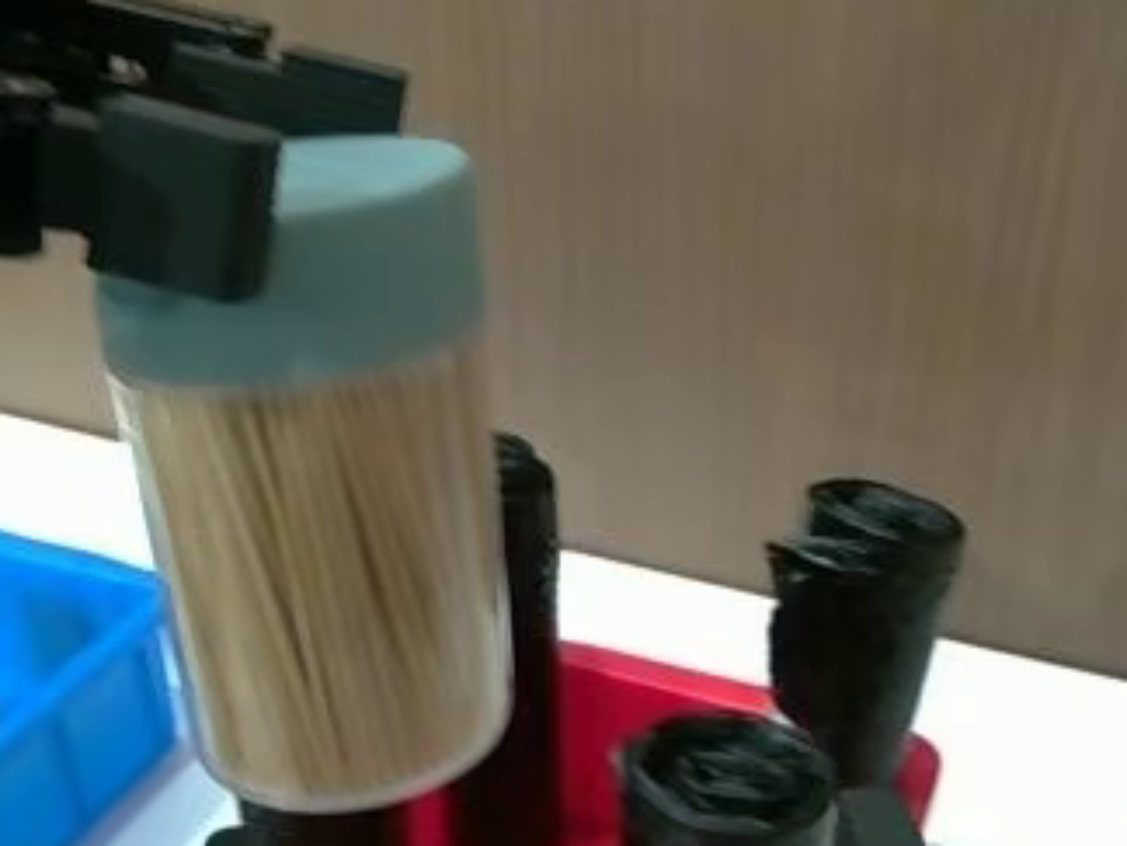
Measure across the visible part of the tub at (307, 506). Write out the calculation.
Real span ≈ 4.6 cm
Edges: (139, 491), (496, 463)
Span in the image = √((496 - 139)² + (491 - 463)²) = 358 px
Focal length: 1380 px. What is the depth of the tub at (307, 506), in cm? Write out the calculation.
Depth = focal length · real span / span in the image = 1380 · 4.6 / 358 = 17.7 cm
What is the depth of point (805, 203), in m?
0.57
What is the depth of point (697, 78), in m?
0.56
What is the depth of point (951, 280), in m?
0.55
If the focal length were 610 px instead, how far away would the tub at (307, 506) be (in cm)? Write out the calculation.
Depth = focal length · real span / span in the image = 610 · 4.6 / 358 = 7.8 cm
